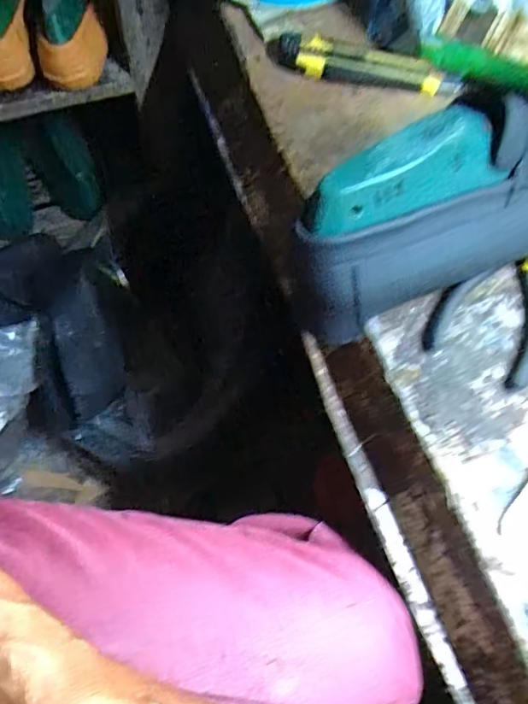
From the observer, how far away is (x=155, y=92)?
683 millimetres

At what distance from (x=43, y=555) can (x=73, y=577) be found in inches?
1.00

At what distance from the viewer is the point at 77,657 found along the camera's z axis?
0.806 ft

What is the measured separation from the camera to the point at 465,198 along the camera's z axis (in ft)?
1.096

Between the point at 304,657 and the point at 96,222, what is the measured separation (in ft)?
2.255

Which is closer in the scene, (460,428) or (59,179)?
(460,428)

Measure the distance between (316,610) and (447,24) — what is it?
450 mm

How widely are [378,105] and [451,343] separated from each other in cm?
22.7

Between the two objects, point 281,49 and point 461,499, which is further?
point 281,49

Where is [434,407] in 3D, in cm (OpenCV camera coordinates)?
(11.0, 3.6, 34.6)

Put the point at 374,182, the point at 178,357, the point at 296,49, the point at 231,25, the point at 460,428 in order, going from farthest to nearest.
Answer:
the point at 178,357
the point at 231,25
the point at 296,49
the point at 460,428
the point at 374,182

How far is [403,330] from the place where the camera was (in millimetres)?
373

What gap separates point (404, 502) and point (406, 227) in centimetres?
18.3

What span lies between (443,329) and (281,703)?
253 mm

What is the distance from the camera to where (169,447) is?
698 mm

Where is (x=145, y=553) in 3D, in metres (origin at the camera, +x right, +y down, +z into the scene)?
(-0.074, 0.126, 0.337)

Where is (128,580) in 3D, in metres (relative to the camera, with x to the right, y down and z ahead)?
(-0.079, 0.133, 0.313)

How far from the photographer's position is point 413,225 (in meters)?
0.330

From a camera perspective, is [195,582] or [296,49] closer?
[195,582]

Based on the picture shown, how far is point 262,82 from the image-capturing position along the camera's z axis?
1.541ft

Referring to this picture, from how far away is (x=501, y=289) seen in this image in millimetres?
389

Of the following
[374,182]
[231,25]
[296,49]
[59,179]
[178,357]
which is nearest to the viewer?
[374,182]

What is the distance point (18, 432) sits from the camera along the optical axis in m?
0.729
